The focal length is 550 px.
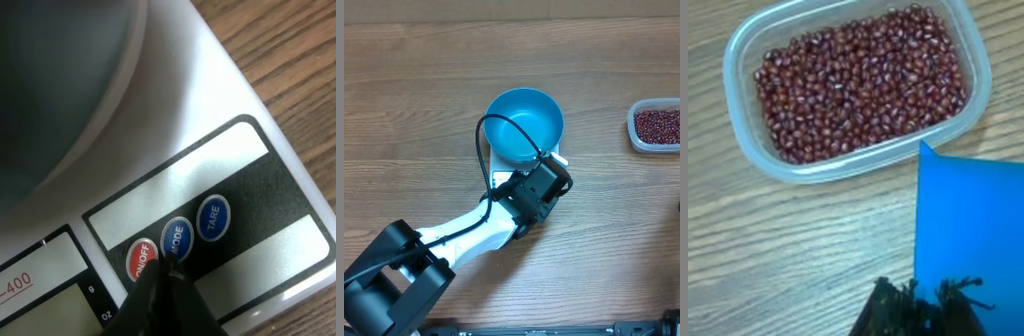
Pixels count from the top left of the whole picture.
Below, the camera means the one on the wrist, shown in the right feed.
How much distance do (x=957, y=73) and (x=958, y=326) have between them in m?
0.302

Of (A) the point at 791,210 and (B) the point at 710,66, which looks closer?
(A) the point at 791,210

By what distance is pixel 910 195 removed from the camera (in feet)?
1.296

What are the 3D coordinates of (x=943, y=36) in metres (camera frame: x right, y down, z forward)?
(0.060, -0.090, 0.366)

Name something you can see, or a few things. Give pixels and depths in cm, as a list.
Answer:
- tub (737,92): 34.5 cm

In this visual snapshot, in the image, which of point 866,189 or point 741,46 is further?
point 866,189

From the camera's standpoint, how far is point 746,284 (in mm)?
396

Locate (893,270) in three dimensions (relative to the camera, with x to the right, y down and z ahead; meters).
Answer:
(0.027, 0.070, 0.386)

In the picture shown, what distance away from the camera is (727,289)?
0.397 metres

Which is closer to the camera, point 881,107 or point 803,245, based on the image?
point 881,107

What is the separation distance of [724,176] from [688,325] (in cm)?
10.1

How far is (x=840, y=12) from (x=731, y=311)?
21.4 cm

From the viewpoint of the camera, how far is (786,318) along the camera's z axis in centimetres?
38.9

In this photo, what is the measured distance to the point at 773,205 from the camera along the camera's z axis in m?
0.404

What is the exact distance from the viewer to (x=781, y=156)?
36.5cm

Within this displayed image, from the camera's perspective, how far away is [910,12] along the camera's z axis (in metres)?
0.370

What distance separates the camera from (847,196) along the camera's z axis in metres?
0.399

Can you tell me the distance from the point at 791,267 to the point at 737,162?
85 millimetres
